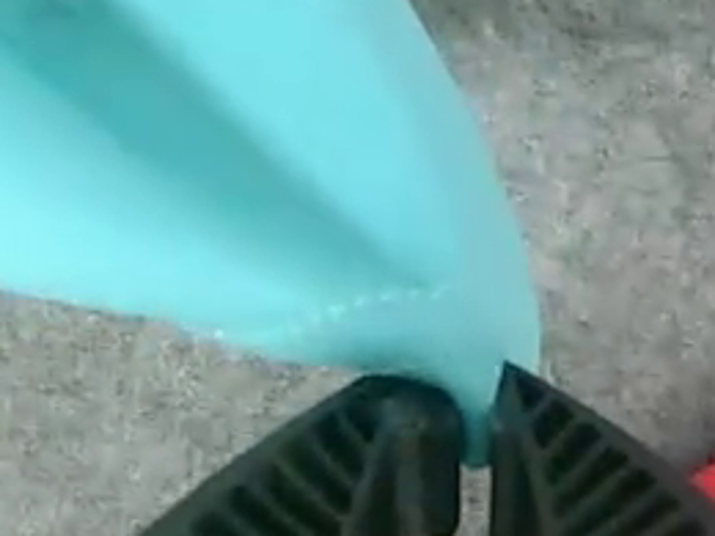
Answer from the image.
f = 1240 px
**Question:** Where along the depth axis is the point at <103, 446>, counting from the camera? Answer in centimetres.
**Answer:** 28.1cm.

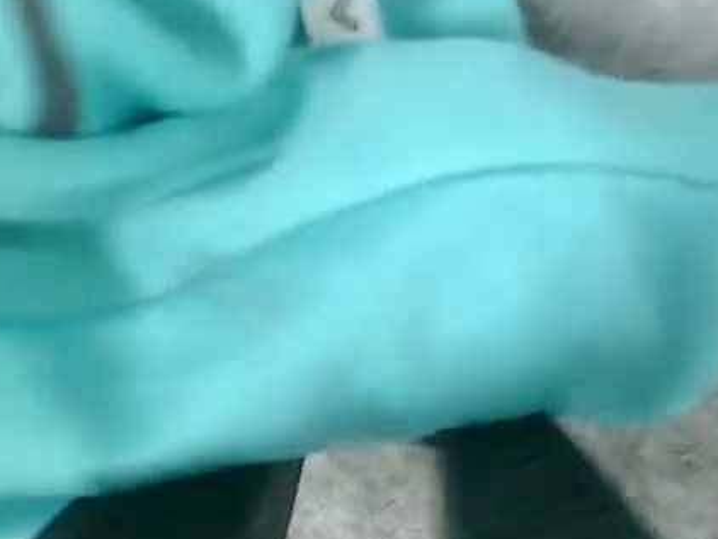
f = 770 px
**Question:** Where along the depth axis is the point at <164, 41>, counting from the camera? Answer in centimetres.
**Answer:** 9.7cm.

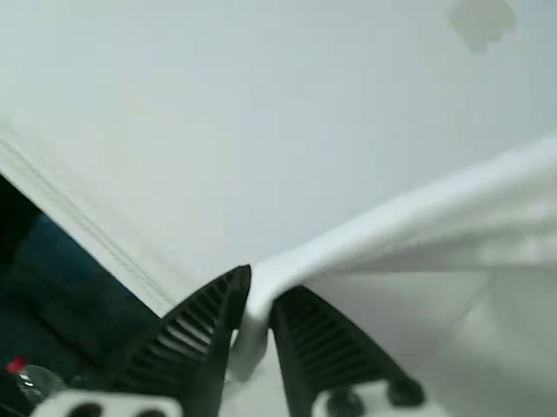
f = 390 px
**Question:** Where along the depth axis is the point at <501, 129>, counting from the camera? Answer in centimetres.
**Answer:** 49.4cm.

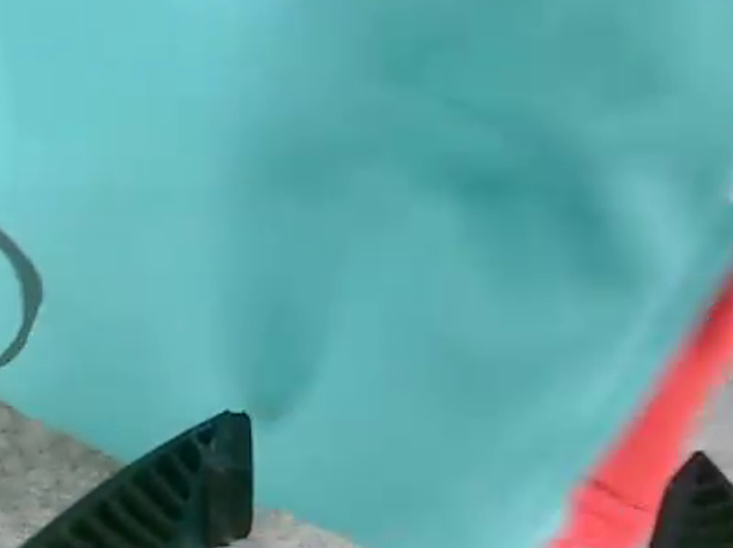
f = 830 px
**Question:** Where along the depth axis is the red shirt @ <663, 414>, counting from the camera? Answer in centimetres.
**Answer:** 15.2cm.

